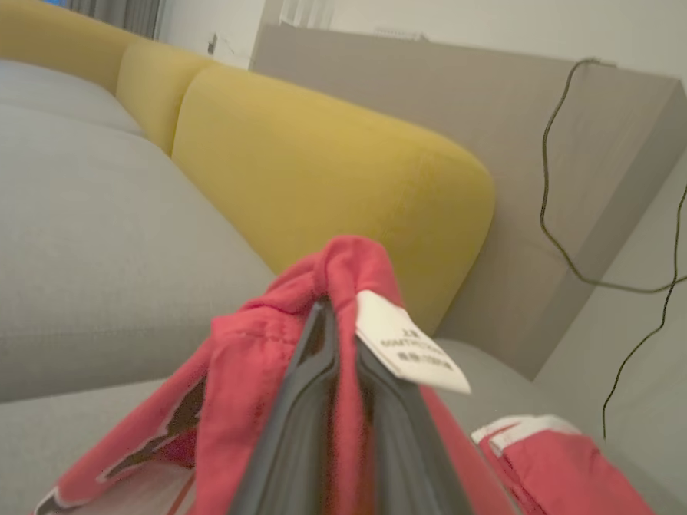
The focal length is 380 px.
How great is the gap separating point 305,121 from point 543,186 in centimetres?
45.6

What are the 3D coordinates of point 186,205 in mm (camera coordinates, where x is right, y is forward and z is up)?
(-338, 803, 113)

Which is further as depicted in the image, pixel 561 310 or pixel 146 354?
pixel 561 310

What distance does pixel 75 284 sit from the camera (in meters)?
0.441

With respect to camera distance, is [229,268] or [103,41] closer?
[229,268]

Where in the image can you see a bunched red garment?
(252, 349)

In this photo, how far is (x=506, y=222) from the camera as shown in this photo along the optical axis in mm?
696

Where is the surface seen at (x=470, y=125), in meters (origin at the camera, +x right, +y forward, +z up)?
(0.259, 0.765, 0.272)

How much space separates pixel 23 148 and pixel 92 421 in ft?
2.399

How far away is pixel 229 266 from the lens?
0.622 m

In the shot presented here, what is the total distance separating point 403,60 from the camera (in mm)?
918

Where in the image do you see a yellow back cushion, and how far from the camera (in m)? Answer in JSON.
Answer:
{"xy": [329, 173], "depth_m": 0.650}

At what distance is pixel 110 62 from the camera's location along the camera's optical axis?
185.8 cm

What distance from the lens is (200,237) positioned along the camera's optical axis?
673mm

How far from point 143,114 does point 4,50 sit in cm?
93.9

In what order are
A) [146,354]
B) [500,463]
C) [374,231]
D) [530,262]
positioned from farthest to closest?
[530,262] → [374,231] → [146,354] → [500,463]

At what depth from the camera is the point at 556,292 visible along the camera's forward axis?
64.8 centimetres

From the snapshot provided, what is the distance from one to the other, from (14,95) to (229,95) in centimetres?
72.7

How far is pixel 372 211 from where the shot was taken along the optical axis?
0.578 meters

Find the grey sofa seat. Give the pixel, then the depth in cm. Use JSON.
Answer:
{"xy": [29, 235], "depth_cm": 48.0}
